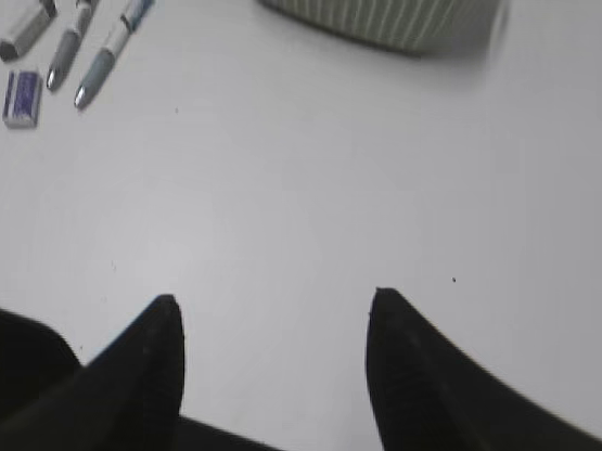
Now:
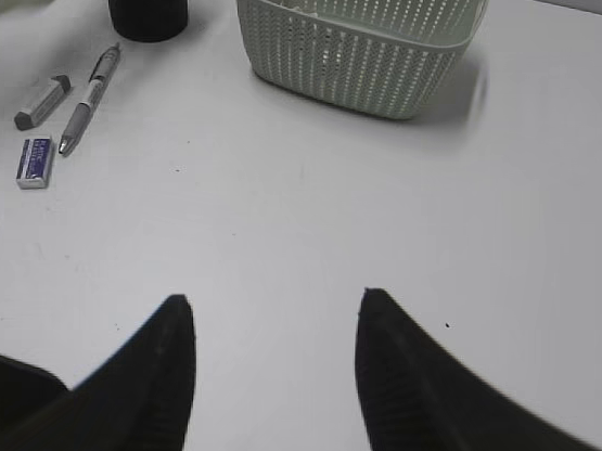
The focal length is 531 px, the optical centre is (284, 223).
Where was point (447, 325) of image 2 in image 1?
[454, 278]
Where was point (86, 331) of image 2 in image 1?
[83, 281]
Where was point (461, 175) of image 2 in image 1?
[477, 116]
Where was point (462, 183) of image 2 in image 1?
[478, 125]
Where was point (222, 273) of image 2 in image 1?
[223, 222]
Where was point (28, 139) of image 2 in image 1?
[13, 72]
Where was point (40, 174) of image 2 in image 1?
[28, 111]
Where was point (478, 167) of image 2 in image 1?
[496, 107]
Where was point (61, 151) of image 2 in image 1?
[49, 86]
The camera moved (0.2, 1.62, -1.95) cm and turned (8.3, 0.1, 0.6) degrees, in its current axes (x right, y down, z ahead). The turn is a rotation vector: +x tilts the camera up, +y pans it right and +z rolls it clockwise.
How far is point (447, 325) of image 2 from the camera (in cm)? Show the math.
In image 1: (454, 278)
Lens distortion: small
Without the rotation = (454, 278) rotated by (-8.3, -0.1, -0.6) degrees = (458, 356)
Parallax in y = 356 − 325 = 31 px
Pixels from centre = 356 − 223 = 133 px
Depth = (focal length × move down − pixels from centre × move ahead) ÷ parallax = (531 × 1.62 − 133 × (-1.95)) ÷ 31 = (860.22 − (-259.35)) ÷ 31 = 1119.57 ÷ 31 = 36.1 cm
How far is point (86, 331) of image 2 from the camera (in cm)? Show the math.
In image 1: (83, 281)
Lens distortion: small
Without the rotation = (83, 281) rotated by (-8.3, -0.1, -0.6) degrees = (77, 363)
Parallax in y = 363 − 331 = 32 px
Pixels from centre = 363 − 223 = 140 px
Depth = (focal length × move down − pixels from centre × move ahead) ÷ parallax = (531 × 1.62 − 140 × (-1.95)) ÷ 32 = (860.22 − (-273)) ÷ 32 = 1133.22 ÷ 32 = 35.4 cm
